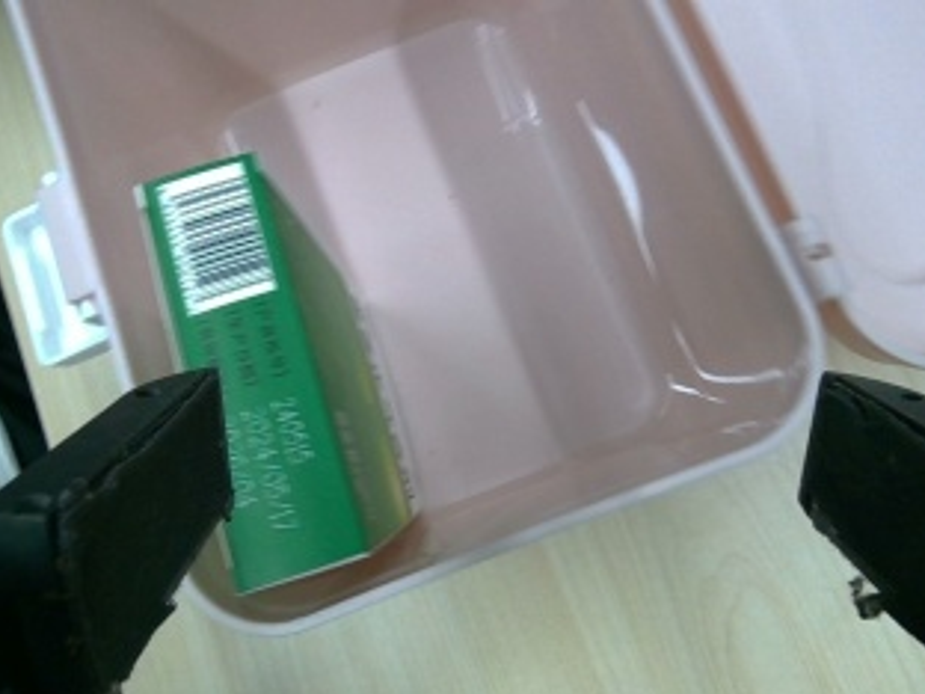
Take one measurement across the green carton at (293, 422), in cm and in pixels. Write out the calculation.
Physical size ≈ 9.0 cm
Edges: (229, 161), (329, 564)
Size in pixels = √((329 - 229)² + (564 - 161)²) = 415 px
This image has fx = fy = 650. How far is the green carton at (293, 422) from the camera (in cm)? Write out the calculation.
Distance = focal length × physical size / size in pixels = 650 × 9.0 / 415 = 14.1 cm
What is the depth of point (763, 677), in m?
0.252
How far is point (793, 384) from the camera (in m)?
0.151
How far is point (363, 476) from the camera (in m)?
0.146
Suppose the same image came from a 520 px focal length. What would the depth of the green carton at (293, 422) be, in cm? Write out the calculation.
Distance = focal length × physical size / size in pixels = 520 × 9.0 / 415 = 11.3 cm
